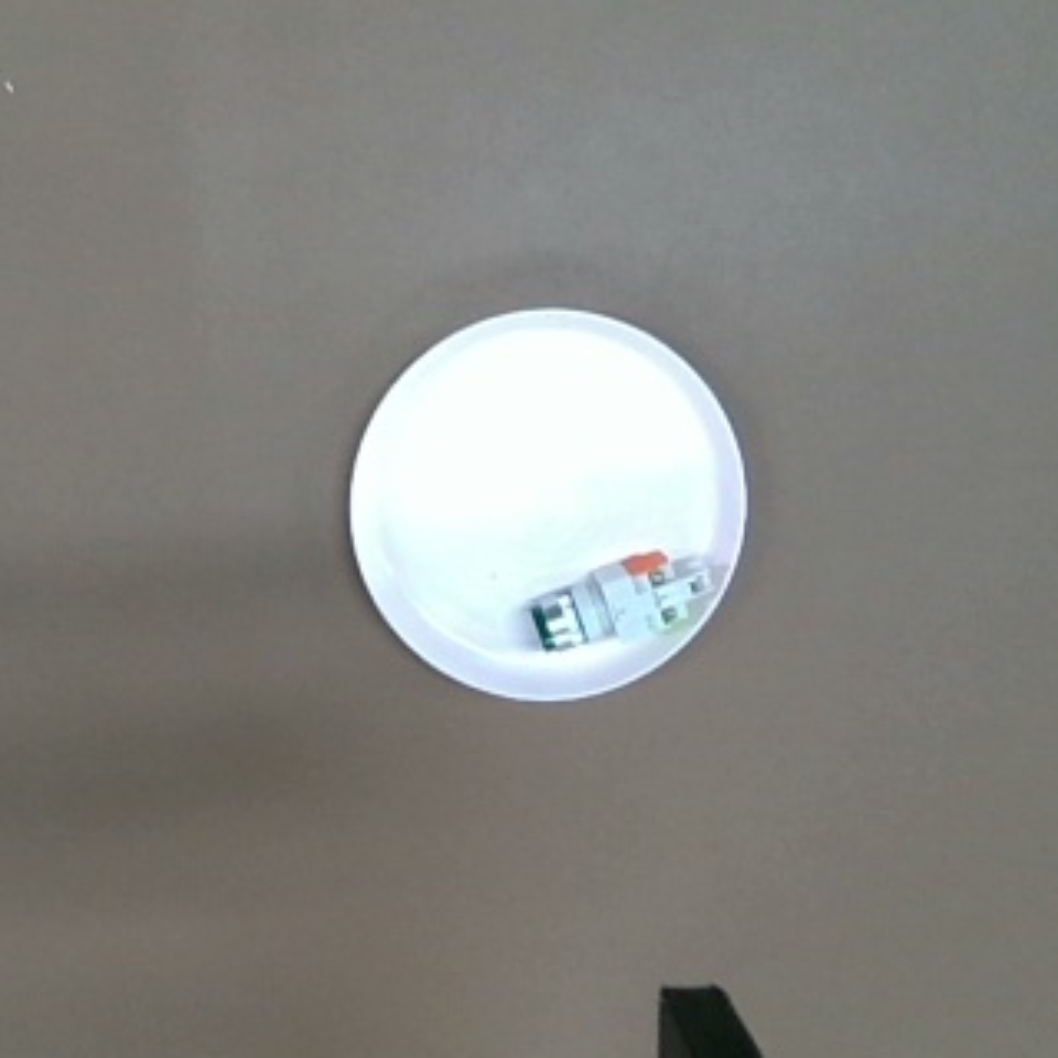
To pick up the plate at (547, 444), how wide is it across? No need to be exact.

The real-world width of the plate at (547, 444) is close to 19 cm.

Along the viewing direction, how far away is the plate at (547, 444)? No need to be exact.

In camera coordinates, the plate at (547, 444) has a depth of 61 cm.

